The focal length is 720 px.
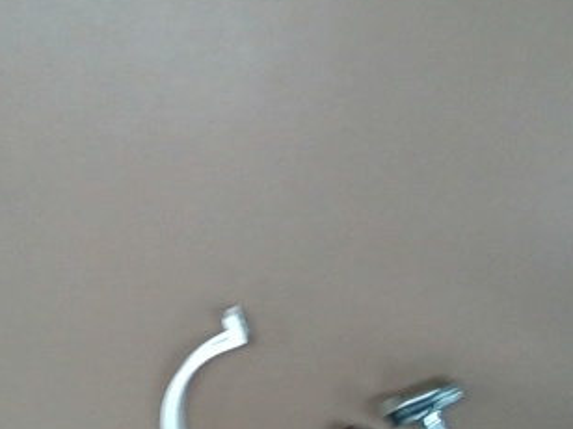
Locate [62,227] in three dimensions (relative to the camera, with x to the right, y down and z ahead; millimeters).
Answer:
(-188, 11, 592)

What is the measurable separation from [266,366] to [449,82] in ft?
0.867

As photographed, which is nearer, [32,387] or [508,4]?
[508,4]

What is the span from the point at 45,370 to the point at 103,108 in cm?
23.1

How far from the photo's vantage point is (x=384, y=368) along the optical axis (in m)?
0.579

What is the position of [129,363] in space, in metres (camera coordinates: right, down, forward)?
(-0.134, 0.127, 0.600)

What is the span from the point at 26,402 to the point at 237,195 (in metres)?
0.263

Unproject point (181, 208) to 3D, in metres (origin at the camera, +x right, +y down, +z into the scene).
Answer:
(-0.086, -0.004, 0.581)

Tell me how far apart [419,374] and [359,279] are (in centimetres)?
9.0

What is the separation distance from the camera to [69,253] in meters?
0.594

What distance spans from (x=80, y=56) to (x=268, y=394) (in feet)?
1.031

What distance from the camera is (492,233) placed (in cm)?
56.0

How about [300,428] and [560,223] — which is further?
[300,428]

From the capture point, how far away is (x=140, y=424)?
60.5 centimetres

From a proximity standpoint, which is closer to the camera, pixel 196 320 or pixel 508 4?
pixel 508 4

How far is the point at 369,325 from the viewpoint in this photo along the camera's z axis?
1.892ft

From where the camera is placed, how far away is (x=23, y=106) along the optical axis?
584 millimetres

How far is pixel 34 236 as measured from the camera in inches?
23.45

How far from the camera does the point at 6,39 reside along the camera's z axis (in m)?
0.580

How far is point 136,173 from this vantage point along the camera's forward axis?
58.1 cm

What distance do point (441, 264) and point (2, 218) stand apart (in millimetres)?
363
